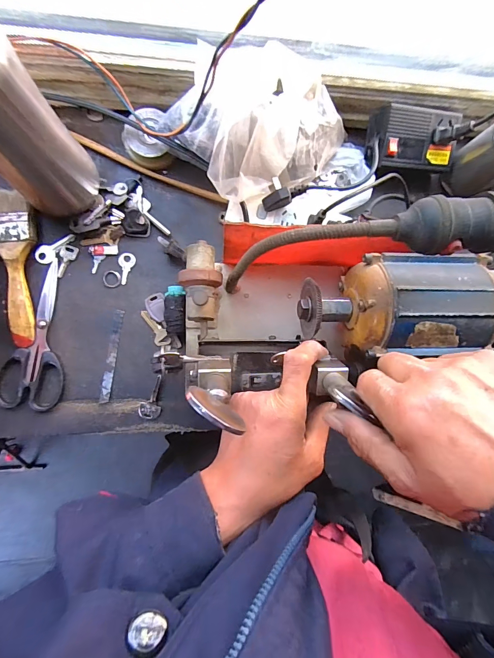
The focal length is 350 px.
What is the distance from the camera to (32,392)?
387 mm

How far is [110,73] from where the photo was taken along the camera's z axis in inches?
14.48

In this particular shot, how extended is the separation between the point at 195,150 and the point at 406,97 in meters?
0.256

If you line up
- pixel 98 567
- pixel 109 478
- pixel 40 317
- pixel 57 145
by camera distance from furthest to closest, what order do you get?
pixel 109 478
pixel 40 317
pixel 57 145
pixel 98 567

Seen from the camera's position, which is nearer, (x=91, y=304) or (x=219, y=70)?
(x=219, y=70)

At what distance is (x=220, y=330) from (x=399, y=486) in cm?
23.4

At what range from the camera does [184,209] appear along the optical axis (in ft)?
1.423

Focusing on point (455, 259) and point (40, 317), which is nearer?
point (455, 259)

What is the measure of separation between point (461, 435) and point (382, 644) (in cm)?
12.7

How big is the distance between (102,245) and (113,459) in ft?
3.060

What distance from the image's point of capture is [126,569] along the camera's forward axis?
0.776 feet

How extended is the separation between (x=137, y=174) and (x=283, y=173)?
175mm

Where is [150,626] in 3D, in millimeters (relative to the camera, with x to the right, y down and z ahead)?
(-50, 153, 180)

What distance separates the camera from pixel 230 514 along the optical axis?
271 mm

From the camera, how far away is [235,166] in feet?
1.249

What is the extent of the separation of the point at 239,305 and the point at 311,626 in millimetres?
284

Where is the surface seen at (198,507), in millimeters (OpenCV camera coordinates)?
(-36, 133, 261)

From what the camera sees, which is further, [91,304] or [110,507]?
[91,304]

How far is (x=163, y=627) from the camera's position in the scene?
181 mm

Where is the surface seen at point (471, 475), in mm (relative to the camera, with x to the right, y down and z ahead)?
(115, 75, 180)

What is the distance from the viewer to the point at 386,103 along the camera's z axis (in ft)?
1.334

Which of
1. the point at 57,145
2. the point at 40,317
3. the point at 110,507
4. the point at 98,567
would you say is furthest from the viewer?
the point at 40,317

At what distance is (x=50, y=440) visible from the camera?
3.524ft
